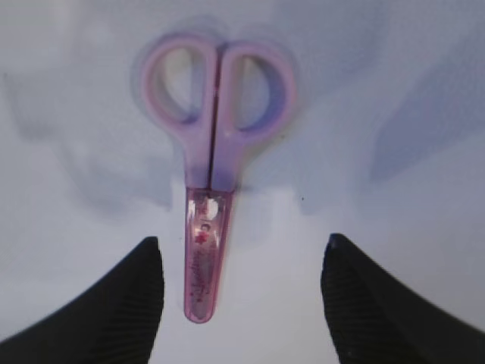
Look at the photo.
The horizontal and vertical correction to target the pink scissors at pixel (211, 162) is 10 millimetres to the left and 17 millimetres up.
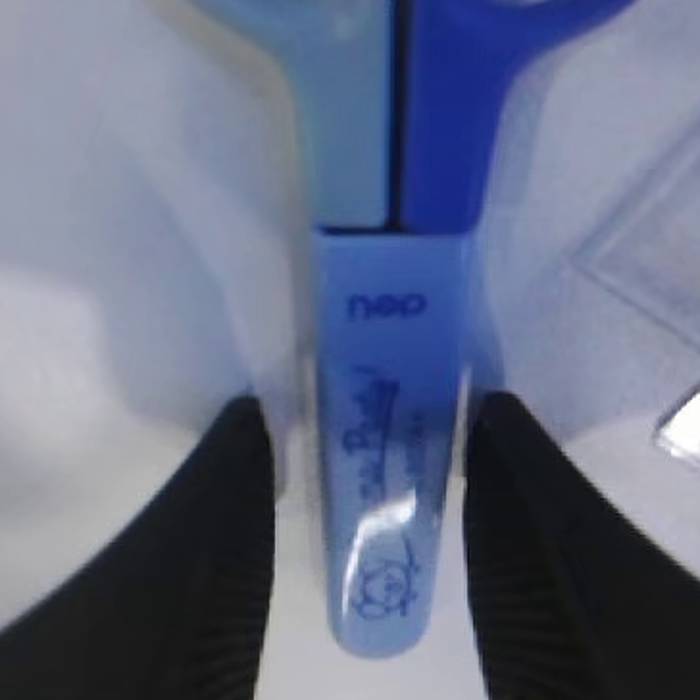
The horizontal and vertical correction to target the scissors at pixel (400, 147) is 4 millimetres to the right and 41 millimetres up.
